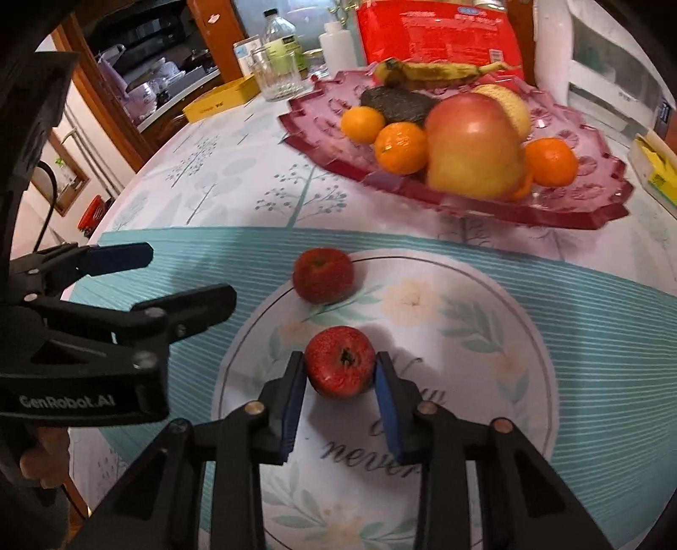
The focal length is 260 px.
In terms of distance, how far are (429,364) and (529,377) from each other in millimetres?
61

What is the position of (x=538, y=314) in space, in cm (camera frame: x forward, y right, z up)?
(12.2, 12.0, -1.4)

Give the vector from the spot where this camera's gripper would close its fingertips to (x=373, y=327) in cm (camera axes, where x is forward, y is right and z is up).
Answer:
(1.2, 1.8, 1.6)

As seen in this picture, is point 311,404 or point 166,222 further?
point 166,222

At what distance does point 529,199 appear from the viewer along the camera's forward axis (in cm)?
13.5

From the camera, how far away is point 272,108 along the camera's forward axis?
343 millimetres

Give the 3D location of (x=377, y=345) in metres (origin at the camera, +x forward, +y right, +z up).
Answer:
(0.136, 0.020, -0.029)

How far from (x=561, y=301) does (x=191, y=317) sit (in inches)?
7.99

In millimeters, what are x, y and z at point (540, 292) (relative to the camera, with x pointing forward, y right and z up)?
(127, 127, -1)

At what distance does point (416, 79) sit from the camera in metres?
0.17

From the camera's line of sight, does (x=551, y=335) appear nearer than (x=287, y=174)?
Yes

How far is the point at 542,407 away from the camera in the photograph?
98mm

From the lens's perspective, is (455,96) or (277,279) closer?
(455,96)

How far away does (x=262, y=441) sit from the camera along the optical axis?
0.07m

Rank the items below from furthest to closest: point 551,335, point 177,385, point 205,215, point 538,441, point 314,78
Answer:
point 314,78 > point 205,215 > point 177,385 > point 551,335 > point 538,441

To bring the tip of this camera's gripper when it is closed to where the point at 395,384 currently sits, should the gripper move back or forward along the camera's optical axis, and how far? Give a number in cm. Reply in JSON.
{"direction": "back", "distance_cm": 4.1}

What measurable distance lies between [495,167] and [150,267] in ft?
0.96

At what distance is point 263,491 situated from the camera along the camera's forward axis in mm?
106

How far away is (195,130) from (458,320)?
0.58 m

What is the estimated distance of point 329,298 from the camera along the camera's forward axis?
0.14 meters

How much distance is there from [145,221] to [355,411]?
1.104ft

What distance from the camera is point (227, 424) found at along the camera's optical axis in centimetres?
6.5

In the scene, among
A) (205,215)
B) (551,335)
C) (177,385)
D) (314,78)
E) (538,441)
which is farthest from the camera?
(314,78)

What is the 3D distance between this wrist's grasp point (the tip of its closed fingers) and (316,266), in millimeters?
51

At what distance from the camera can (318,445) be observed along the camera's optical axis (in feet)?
0.38

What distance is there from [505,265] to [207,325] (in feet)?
0.56

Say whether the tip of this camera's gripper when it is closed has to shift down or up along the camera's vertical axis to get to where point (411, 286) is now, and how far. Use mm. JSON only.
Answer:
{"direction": "up", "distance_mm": 39}
